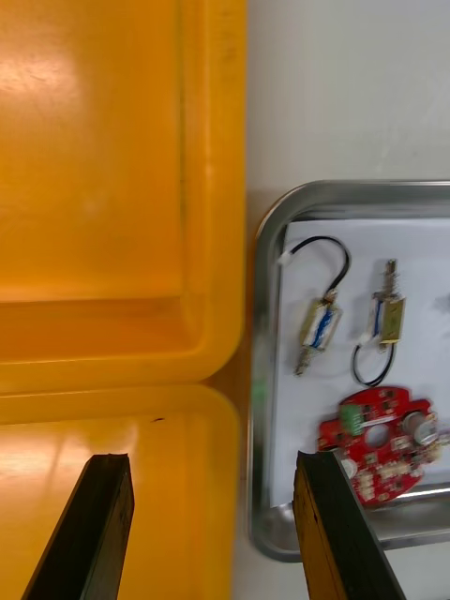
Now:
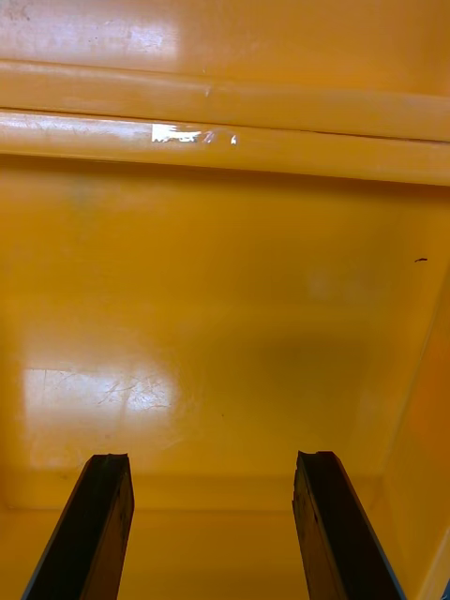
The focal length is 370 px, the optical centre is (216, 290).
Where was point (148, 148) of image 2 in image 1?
out of view
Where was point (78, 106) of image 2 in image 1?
out of view
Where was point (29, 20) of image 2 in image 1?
out of view
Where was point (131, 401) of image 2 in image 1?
out of view
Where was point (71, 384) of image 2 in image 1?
out of view
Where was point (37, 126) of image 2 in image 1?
out of view
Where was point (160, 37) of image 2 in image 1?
out of view
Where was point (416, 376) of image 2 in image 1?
[188, 515]
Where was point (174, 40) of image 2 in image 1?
out of view
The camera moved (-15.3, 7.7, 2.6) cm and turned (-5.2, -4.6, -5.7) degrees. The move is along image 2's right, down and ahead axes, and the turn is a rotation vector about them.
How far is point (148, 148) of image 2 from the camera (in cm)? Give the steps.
Same point in image 1: out of view, so can't triangulate
Depth ≈ 13.7 cm
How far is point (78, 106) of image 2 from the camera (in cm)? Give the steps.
Same point in image 1: out of view, so can't triangulate
Depth ≈ 13.0 cm
